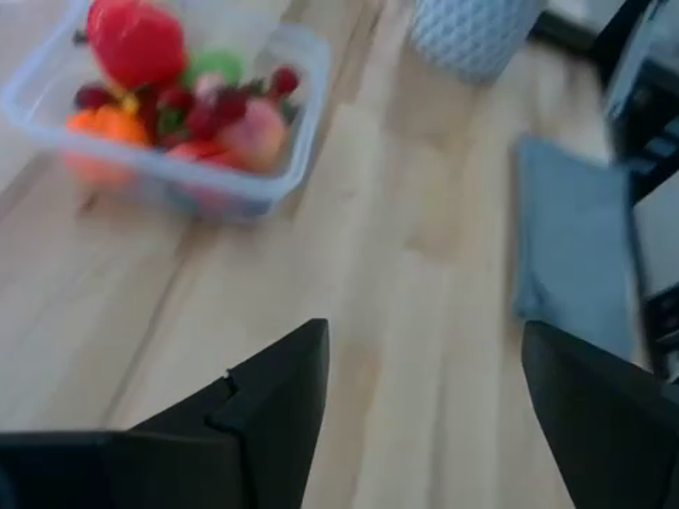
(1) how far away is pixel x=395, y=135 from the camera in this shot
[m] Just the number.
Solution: 0.418
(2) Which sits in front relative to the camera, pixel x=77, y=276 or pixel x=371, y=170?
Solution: pixel x=77, y=276
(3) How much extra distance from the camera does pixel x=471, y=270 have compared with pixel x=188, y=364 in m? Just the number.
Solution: 0.084
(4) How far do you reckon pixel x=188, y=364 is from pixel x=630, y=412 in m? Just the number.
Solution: 0.252
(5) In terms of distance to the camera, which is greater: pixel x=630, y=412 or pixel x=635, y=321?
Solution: pixel x=635, y=321
